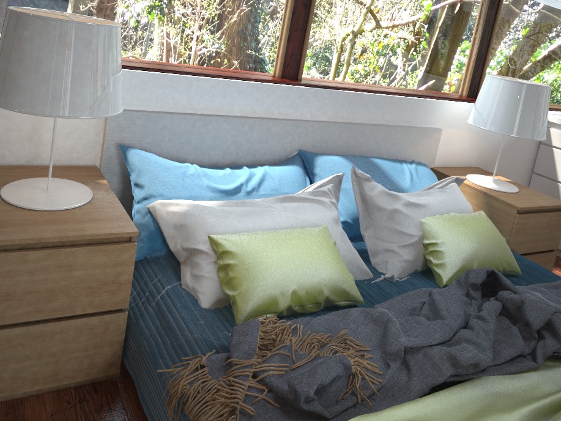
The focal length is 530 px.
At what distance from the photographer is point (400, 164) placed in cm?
277

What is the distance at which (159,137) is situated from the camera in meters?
2.19

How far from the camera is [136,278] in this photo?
6.31 ft

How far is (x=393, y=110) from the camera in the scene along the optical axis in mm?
2824

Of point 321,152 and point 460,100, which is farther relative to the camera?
point 460,100

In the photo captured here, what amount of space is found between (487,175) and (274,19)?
5.37ft

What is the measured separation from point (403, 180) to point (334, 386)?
1.48 m

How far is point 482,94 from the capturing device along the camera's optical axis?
109 inches

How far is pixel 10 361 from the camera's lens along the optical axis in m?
1.61

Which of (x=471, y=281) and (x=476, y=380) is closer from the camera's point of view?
(x=476, y=380)

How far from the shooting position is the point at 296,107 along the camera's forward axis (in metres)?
2.51

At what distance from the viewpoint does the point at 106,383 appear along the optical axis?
71.6 inches

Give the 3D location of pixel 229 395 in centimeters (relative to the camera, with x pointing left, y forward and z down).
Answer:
(12, 138, 43)

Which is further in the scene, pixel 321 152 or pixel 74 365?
pixel 321 152

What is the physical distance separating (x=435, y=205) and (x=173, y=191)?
3.70 feet

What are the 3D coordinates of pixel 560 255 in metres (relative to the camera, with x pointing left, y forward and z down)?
(-1.82, 3.58, 0.29)

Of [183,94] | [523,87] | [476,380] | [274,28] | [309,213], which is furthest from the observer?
[523,87]

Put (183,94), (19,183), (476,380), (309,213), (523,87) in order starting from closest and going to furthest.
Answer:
(476,380), (19,183), (309,213), (183,94), (523,87)

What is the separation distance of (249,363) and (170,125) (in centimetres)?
111

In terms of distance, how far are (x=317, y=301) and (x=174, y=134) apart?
927 mm

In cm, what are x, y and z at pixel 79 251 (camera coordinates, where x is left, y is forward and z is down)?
(57, 158, 11)

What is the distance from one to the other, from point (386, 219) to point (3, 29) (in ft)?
5.11

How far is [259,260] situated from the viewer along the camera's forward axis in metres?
1.73
